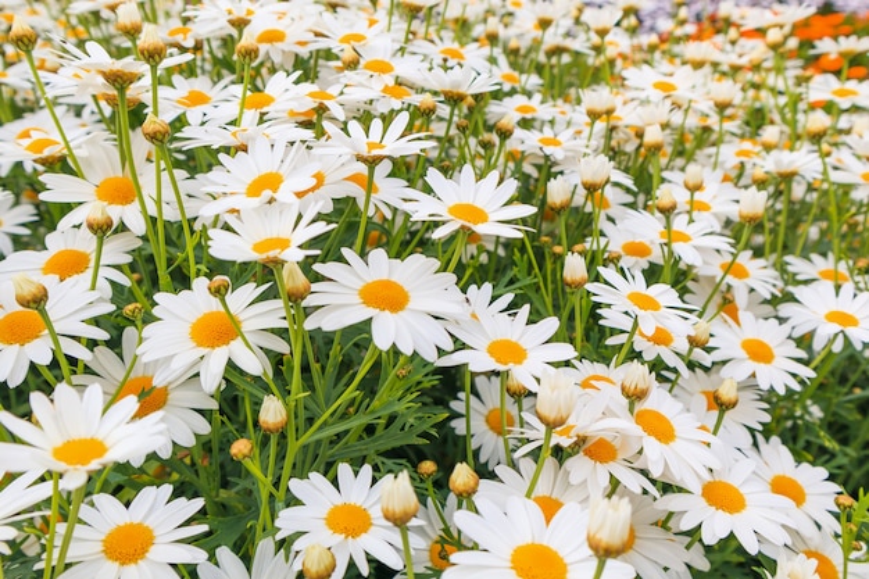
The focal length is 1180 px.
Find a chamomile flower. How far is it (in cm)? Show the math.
Location: (387, 300)
Edge pixels: (311, 286), (461, 313)
Span in pixels = √((461 − 311)² + (313 − 286)²) = 152 px
True span ≈ 4.7 cm
Depth = focal length × true span / span in pixels = 1180 × 4.7 / 152 = 36.5 cm
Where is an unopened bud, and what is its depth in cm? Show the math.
Location: (399, 499)
Edge pixels: (399, 472), (400, 525)
Span in pixels = √((400 − 399)² + (525 − 472)²) = 53 px
True span ≈ 1.4 cm
Depth = focal length × true span / span in pixels = 1180 × 1.4 / 53 = 31.2 cm
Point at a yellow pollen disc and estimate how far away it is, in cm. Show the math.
Location: (79, 451)
Edge pixels: (52, 454), (107, 449)
Span in pixels = √((107 − 52)² + (454 − 449)²) = 55 px
True span ≈ 1.5 cm
Depth = focal length × true span / span in pixels = 1180 × 1.5 / 55 = 32.2 cm
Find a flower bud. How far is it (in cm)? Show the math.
Location: (610, 526)
Edge pixels: (608, 557), (611, 497)
Span in pixels = √((611 − 608)² + (557 − 497)²) = 60 px
True span ≈ 1.5 cm
Depth = focal length × true span / span in pixels = 1180 × 1.5 / 60 = 29.5 cm
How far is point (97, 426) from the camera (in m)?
0.32
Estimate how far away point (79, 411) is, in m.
0.32
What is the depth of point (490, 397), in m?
0.47
